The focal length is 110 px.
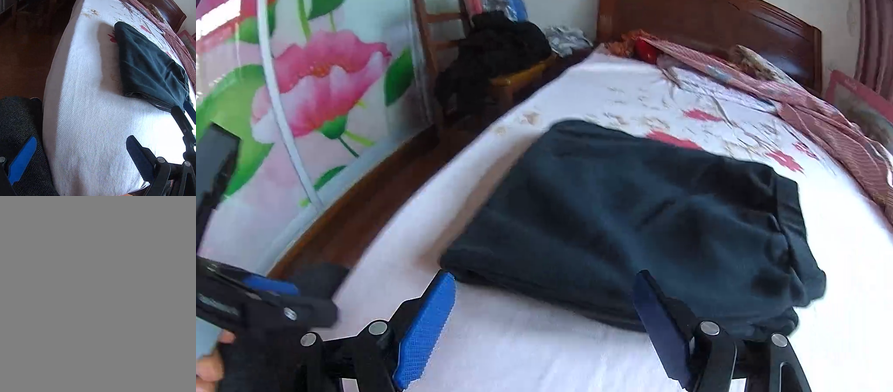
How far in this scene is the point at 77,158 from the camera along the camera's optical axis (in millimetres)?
125

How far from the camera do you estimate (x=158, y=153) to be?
20.4 cm

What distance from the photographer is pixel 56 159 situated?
0.113 meters

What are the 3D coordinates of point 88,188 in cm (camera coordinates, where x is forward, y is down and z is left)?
(11.5, 12.6, 0.8)

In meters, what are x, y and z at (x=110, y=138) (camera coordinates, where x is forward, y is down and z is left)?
(0.158, 0.060, -0.019)

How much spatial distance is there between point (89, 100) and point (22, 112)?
10.0 cm

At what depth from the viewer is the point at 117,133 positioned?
167 millimetres

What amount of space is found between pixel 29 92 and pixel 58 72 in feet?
1.921

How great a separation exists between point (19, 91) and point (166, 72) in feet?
2.495

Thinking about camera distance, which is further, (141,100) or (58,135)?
(141,100)

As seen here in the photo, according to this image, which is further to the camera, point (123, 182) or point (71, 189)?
point (123, 182)

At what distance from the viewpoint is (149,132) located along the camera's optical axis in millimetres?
205

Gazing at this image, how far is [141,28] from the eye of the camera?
1.719 ft

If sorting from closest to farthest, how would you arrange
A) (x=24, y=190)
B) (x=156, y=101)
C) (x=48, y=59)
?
1. (x=24, y=190)
2. (x=156, y=101)
3. (x=48, y=59)

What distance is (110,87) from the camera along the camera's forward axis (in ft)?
0.631

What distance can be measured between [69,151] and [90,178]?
5.1 centimetres

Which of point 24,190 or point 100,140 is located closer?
point 24,190

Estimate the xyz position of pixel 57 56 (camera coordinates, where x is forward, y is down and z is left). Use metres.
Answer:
(0.190, -0.081, 0.074)

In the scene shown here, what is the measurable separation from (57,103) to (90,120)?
0.052m

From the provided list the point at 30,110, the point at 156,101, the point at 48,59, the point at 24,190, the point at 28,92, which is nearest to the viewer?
the point at 24,190

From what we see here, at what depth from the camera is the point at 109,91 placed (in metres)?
0.187

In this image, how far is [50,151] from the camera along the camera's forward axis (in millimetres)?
114

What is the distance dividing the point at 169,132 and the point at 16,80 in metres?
0.837
